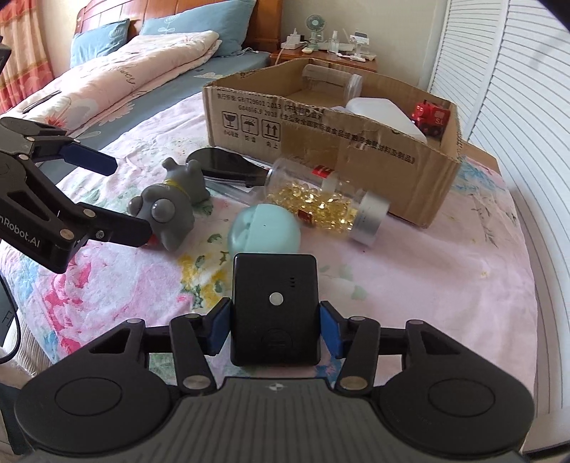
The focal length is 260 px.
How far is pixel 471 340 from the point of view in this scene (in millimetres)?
148

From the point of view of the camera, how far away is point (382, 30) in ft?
3.234

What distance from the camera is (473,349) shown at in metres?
0.143

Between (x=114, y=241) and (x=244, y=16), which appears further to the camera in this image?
(x=244, y=16)

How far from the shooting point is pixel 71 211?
0.099 meters

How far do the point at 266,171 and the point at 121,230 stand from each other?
13.4 centimetres

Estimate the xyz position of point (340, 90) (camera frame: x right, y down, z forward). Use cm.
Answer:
(9.9, -24.0, 35.6)

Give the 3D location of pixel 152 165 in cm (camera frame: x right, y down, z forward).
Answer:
(-14.4, -9.1, 27.3)

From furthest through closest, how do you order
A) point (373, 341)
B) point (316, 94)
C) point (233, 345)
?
1. point (316, 94)
2. point (233, 345)
3. point (373, 341)

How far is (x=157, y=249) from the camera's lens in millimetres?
197

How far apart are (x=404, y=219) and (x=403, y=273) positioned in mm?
60

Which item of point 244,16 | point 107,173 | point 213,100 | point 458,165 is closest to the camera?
point 458,165

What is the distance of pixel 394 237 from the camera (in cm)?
21.1

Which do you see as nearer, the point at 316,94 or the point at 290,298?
the point at 290,298

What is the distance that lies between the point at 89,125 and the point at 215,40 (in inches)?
28.41

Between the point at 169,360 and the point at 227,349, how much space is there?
1.60 inches

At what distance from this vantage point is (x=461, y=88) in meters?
0.687

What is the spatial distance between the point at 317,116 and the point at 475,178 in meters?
0.256

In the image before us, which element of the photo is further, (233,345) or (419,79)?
(419,79)

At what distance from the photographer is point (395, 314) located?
0.545ft

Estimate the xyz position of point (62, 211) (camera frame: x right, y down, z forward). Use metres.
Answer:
(-0.104, -0.016, 0.097)

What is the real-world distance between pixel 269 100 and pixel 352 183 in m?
0.103

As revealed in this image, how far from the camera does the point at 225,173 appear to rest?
225 mm
